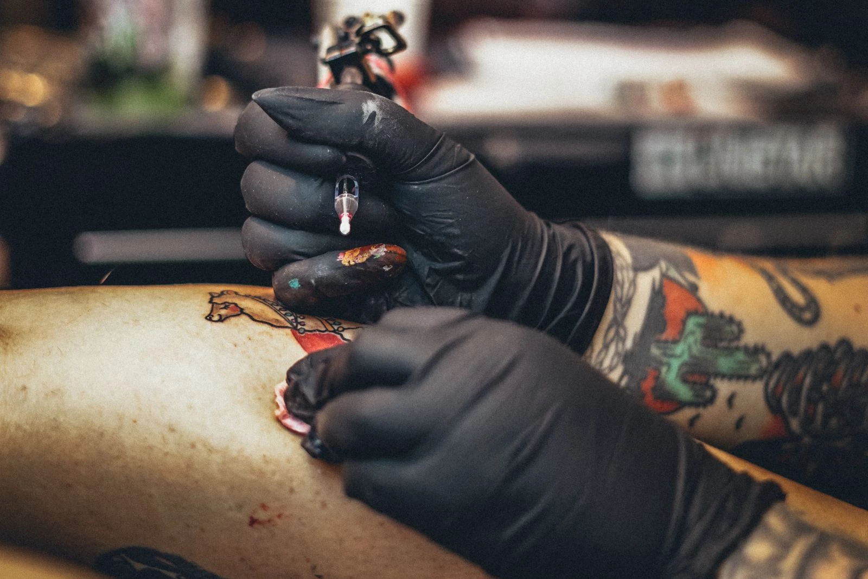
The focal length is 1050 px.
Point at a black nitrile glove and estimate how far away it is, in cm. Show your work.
Position in the image: (410, 217)
Endpoints: (235, 141), (605, 303)
Size in pixels = sqrt((605 - 235)**2 + (303 - 141)**2) = 404 px
Real size ~ 17.6 cm
Depth = focal length * real size / size in pixels = 1050 * 17.6 / 404 = 45.7 cm
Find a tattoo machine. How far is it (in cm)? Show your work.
Position in the image: (361, 72)
Endpoints: (345, 234), (368, 14)
Size in pixels = sqrt((368 - 345)**2 + (234 - 14)**2) = 221 px
Real size ~ 10.4 cm
Depth = focal length * real size / size in pixels = 1050 * 10.4 / 221 = 49.4 cm
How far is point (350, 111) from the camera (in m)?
0.427
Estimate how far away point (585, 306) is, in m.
0.500
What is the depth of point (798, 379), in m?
0.542
